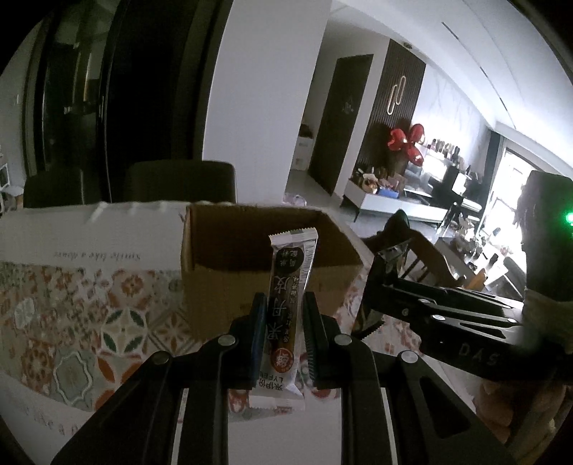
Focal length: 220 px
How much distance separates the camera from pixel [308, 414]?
I'd say 23.1 cm.
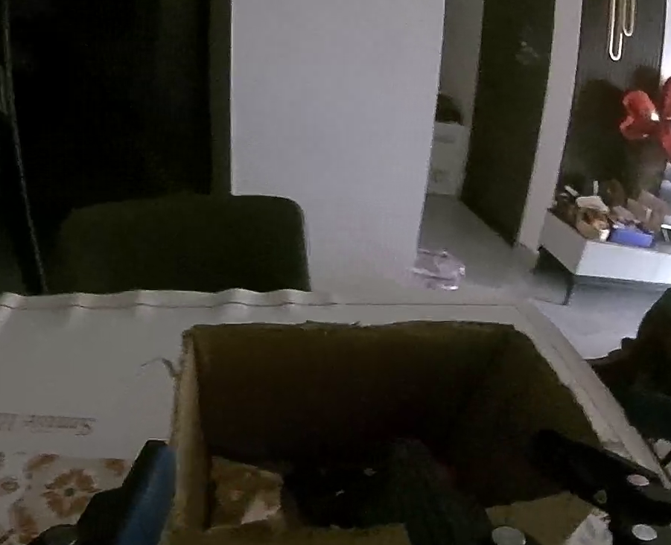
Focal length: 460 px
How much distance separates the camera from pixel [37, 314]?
I'd say 52.3 cm.
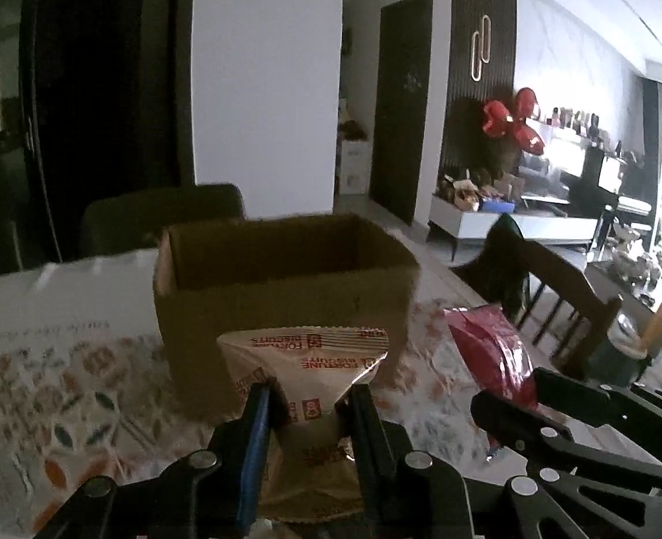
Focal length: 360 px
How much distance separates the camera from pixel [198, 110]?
I'd say 119.7 cm.
